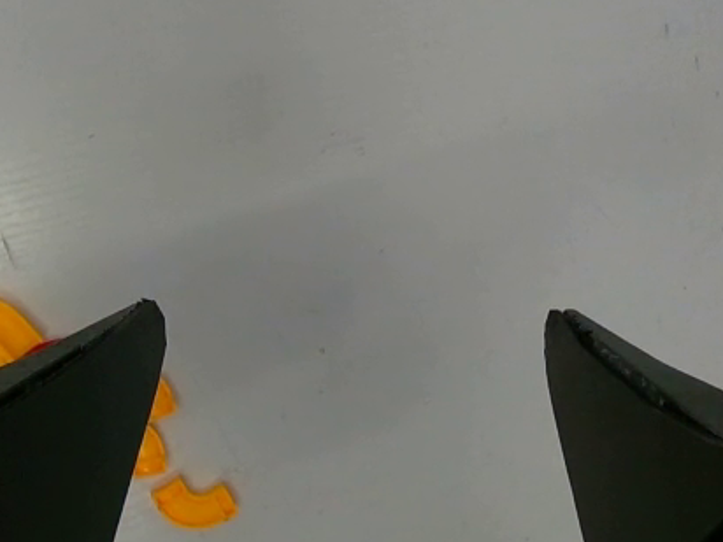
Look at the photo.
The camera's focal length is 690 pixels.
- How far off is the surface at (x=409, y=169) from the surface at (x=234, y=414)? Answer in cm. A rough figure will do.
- 17 centimeters
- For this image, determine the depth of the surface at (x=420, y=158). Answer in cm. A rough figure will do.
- That's 40 centimeters.
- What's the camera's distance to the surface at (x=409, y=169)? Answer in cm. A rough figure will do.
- Approximately 39 centimeters.
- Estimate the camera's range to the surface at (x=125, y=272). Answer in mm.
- The surface at (x=125, y=272) sits about 337 millimeters away.
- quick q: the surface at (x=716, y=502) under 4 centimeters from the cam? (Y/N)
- N
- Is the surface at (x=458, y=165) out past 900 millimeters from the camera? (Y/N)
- N
